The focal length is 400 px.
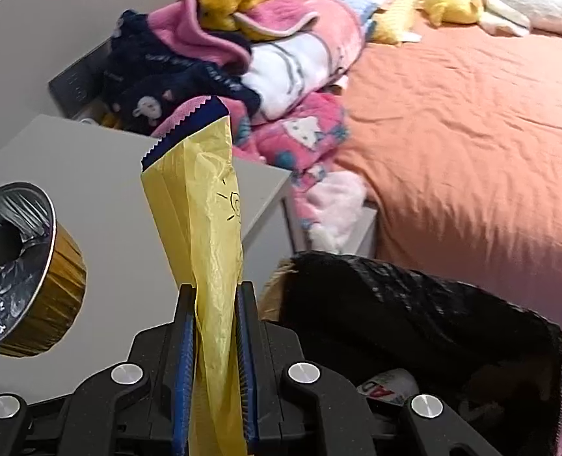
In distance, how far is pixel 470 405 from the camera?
1.410ft

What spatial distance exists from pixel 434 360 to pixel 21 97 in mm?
730

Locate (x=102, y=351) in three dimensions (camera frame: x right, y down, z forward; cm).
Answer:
(-13.7, 10.0, 28.1)

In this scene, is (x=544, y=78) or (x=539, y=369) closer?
(x=539, y=369)

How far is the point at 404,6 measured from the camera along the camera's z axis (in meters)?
1.141

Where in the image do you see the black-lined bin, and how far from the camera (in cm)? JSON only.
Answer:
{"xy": [445, 314], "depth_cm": 37.4}

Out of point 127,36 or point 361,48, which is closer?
point 127,36

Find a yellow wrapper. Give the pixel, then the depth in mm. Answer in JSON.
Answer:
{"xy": [211, 255], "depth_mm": 115}

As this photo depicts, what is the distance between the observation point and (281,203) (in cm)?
38.0

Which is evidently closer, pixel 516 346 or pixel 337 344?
pixel 516 346

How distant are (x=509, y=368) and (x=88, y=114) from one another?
77.2 cm

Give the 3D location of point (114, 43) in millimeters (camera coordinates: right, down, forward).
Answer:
(-279, -316, 587)

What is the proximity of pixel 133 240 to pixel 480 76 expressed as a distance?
942 millimetres

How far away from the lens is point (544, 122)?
75.8cm

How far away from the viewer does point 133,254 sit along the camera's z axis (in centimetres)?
34.3

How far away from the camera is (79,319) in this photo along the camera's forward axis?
303 millimetres

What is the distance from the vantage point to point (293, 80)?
72.3 cm

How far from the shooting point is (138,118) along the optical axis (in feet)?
1.959

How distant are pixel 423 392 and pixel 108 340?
391mm
